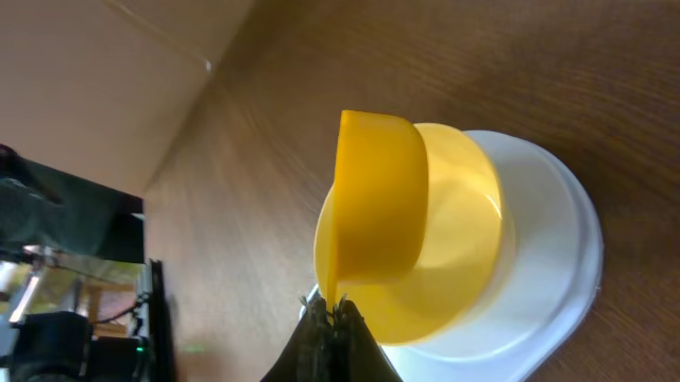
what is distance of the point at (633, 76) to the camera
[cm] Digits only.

20.4

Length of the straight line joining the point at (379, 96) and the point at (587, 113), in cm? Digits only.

19.5

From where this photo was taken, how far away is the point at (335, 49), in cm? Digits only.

46.9

